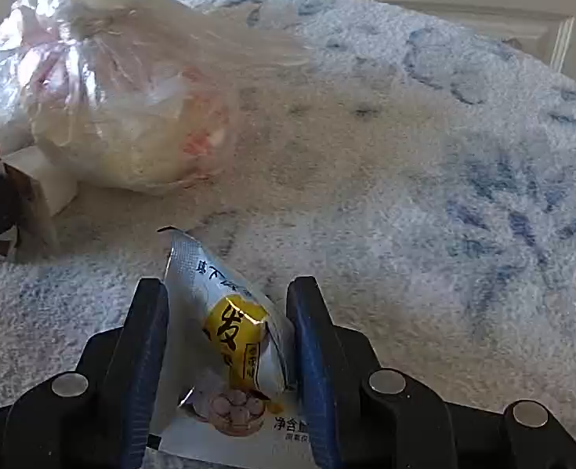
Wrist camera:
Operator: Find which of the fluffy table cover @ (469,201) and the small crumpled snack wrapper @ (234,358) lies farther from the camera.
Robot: the fluffy table cover
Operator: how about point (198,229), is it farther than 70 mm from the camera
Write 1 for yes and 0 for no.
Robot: 1
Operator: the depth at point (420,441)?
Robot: ~71 mm
